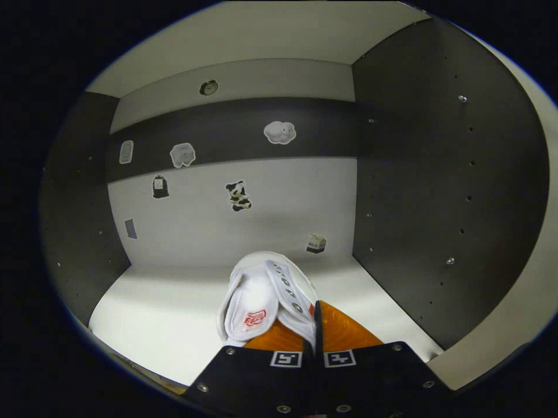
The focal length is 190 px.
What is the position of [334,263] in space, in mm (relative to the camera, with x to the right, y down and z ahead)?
(106, 122, 335)

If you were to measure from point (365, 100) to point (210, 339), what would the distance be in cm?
44.7

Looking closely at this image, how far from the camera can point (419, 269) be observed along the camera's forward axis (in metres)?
0.15

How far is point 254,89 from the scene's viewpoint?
24.9 centimetres

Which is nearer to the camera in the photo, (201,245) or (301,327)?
(301,327)

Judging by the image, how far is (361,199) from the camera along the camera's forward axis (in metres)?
0.30

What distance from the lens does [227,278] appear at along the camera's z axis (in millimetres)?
310

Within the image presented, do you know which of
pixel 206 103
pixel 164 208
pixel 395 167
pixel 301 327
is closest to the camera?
pixel 301 327

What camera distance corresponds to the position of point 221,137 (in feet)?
0.89

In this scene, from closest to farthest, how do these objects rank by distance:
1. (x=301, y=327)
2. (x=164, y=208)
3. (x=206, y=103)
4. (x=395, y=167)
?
(x=301, y=327), (x=395, y=167), (x=206, y=103), (x=164, y=208)

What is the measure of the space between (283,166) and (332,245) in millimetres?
193

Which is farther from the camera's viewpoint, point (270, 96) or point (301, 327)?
point (270, 96)

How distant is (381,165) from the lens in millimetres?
226

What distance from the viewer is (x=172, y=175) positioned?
0.929ft

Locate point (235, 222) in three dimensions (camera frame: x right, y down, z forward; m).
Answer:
(-0.077, 0.026, 0.316)

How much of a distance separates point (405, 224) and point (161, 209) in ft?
1.28

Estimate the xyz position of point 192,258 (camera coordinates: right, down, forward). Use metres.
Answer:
(-0.177, 0.107, 0.331)

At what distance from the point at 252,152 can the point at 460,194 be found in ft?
0.92

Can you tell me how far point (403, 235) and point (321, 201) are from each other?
0.518 feet

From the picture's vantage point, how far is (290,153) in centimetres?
28.8

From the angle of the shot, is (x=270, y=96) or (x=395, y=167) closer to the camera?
(x=395, y=167)

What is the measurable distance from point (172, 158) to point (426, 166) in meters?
0.36

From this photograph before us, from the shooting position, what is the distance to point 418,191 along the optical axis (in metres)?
0.16
